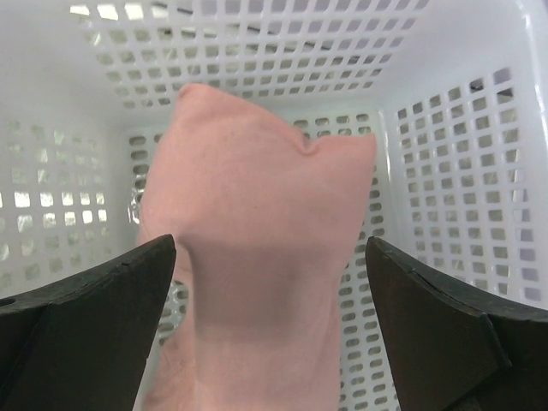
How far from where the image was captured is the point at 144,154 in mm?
224

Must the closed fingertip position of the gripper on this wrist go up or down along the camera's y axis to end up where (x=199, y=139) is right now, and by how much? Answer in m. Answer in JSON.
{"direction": "up", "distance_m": 0.054}

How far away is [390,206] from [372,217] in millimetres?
16

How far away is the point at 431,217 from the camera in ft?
0.746

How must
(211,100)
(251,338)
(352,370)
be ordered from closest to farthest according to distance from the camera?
1. (251,338)
2. (211,100)
3. (352,370)

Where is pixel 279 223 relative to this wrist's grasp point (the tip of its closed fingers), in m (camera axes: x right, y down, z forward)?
(0.005, -0.009, 0.019)

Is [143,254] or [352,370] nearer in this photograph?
[143,254]

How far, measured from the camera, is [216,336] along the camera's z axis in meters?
0.164

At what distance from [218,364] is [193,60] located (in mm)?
154

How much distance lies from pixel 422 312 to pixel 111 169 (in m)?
0.204

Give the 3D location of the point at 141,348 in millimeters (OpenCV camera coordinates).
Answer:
(-48, 50, 116)

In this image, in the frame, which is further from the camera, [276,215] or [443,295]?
[276,215]

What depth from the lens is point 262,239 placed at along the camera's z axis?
6.54 inches

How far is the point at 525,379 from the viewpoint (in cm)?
5.6

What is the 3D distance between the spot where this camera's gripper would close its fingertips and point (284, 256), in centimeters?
2.2

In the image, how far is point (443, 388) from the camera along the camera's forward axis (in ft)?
0.262

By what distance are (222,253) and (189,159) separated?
5.6cm

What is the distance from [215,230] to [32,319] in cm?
10.0

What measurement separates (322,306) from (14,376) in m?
0.136

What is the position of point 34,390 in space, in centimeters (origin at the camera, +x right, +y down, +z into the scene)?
(-5.1, 3.9, 6.9)

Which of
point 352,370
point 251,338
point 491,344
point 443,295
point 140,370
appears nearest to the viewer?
point 491,344

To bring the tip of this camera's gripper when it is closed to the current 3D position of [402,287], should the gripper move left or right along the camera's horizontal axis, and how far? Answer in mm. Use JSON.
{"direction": "right", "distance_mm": 44}

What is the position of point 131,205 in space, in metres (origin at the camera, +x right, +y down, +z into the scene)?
(-0.099, 0.001, 0.222)

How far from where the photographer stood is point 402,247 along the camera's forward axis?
0.822ft

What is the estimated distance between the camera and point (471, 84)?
183mm

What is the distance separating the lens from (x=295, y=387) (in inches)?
6.72
